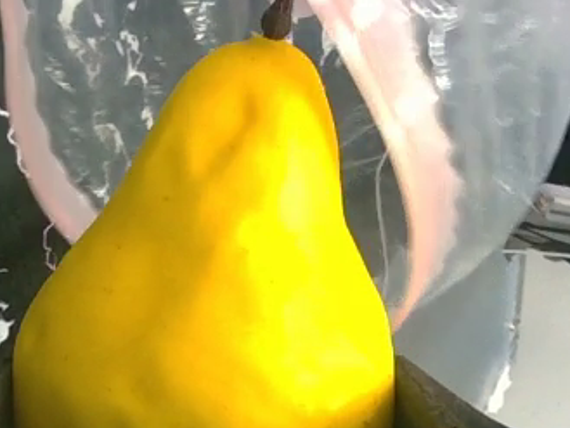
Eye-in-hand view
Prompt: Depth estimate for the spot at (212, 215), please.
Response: 0.116 m

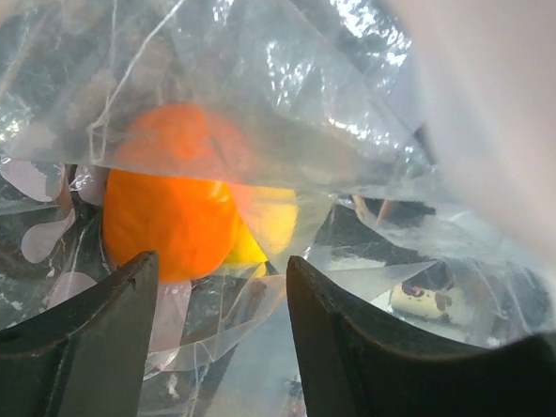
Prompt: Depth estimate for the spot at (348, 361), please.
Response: 0.078 m

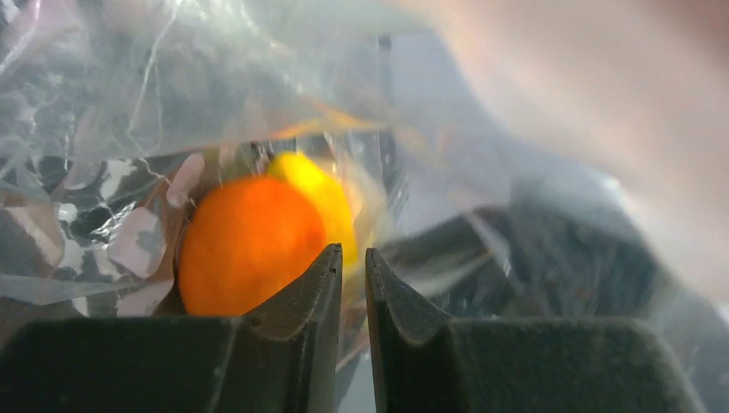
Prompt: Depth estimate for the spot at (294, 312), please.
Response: 0.082 m

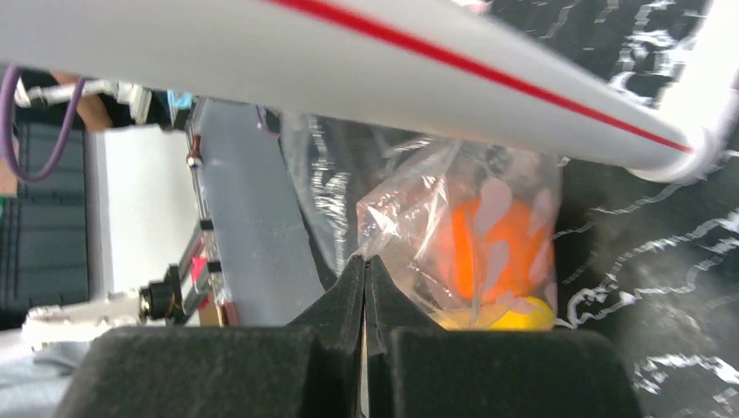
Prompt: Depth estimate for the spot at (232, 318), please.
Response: 0.757 m

